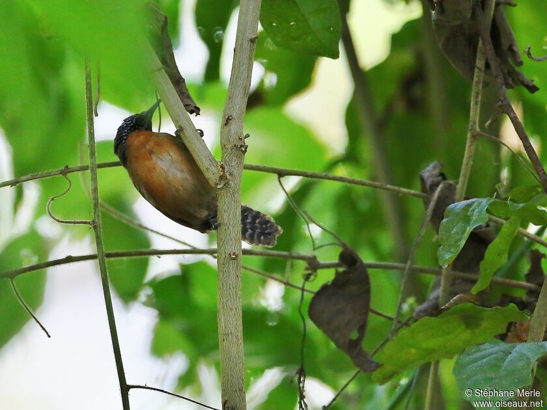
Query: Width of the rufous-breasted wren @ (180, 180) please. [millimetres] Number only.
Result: 50
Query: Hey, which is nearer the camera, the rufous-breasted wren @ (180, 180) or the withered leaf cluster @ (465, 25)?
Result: withered leaf cluster
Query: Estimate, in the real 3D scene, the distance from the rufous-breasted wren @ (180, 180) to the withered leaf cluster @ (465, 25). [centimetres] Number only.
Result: 29
